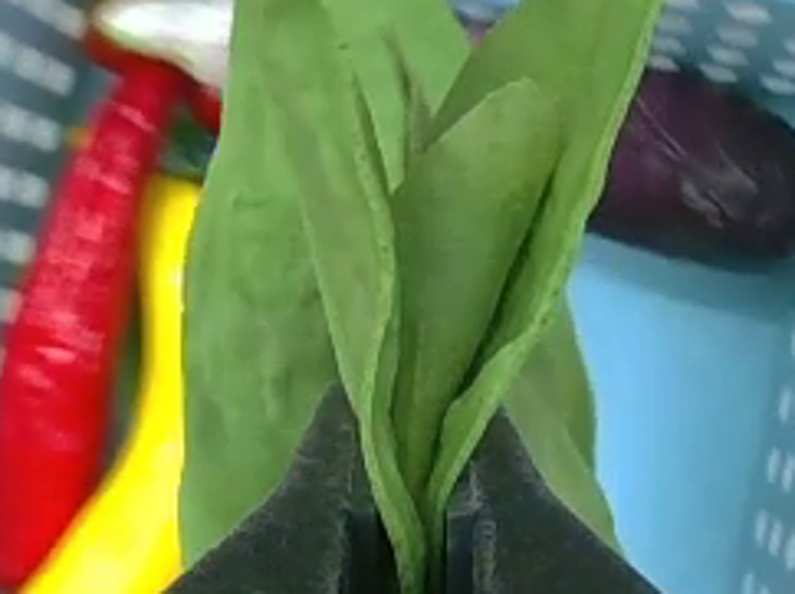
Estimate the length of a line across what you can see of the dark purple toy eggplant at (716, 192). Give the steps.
True size ≈ 3.8 cm
Endpoints: (695, 258), (748, 99)
Size in the image = √((748 − 695)² + (258 − 99)²) = 168 px
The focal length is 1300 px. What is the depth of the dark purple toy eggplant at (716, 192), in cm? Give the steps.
Depth = focal length × true size ÷ size in the image = 1300 × 3.8 ÷ 168 = 29.4 cm
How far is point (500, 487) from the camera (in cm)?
10.9
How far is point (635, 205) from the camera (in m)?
0.30
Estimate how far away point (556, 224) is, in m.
0.12
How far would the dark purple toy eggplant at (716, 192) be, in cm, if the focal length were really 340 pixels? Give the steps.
Depth = focal length × true size ÷ size in the image = 340 × 3.8 ÷ 168 = 7.7 cm
